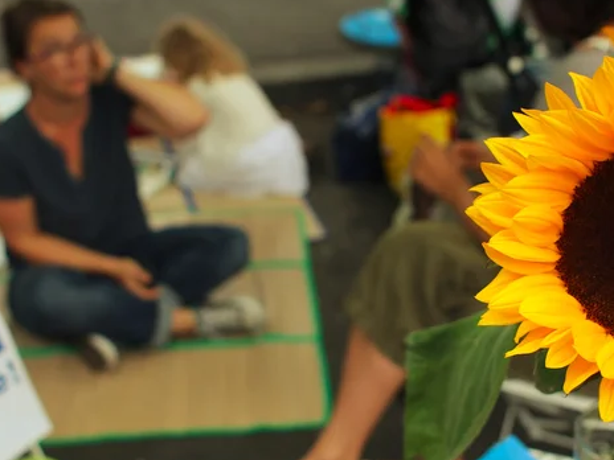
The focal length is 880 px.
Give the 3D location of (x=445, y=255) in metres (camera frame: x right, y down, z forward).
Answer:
(0.22, 0.04, 1.38)

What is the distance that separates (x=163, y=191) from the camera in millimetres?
2946

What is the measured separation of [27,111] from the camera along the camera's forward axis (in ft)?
6.40

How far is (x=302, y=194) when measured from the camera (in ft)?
9.73

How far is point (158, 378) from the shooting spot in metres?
2.10

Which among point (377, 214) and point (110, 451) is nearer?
point (110, 451)

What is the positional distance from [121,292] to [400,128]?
3.37ft

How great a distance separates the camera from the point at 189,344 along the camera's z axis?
2.22m

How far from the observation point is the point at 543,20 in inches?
61.7

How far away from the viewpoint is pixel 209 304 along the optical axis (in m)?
2.29

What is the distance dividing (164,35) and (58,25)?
2.88ft

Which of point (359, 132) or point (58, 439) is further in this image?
point (359, 132)

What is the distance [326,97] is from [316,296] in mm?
1517

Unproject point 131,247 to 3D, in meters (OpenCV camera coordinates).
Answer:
(-0.44, 0.05, 2.26)

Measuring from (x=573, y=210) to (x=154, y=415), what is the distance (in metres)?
1.62

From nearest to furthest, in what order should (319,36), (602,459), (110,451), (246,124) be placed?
(602,459) < (110,451) < (246,124) < (319,36)

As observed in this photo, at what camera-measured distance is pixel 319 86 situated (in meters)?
3.71

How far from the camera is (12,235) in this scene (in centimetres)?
203

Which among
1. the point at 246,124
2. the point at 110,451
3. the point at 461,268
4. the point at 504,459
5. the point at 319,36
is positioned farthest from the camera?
the point at 319,36

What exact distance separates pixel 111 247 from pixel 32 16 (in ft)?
2.01

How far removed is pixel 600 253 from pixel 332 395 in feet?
5.09

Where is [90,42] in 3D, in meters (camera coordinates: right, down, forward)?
(-0.45, -0.39, 1.92)

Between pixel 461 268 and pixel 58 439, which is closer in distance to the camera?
pixel 461 268
